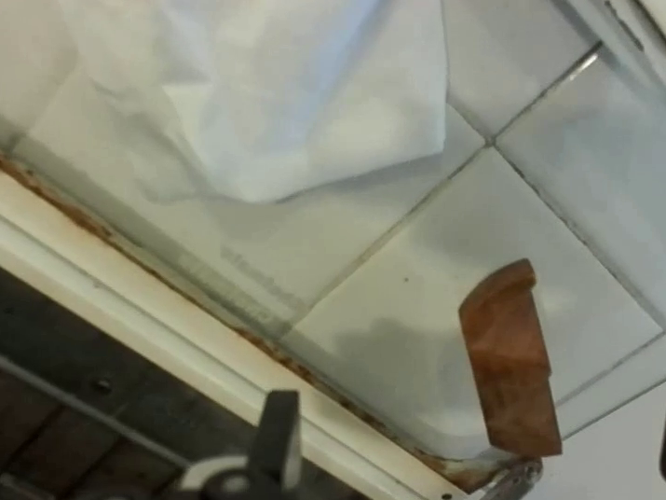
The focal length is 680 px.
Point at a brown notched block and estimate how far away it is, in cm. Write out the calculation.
Pixel: (500, 320)
Edge pixels: (471, 367), (546, 355)
Size in pixels = √((546 - 471)² + (367 - 355)²) = 76 px
Actual size ≈ 2.4 cm
Distance from the camera = focal length · actual size / size in pixels = 680 · 2.4 / 76 = 21.5 cm
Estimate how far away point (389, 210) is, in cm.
23.7
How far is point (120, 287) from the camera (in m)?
0.218
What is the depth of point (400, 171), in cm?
22.9
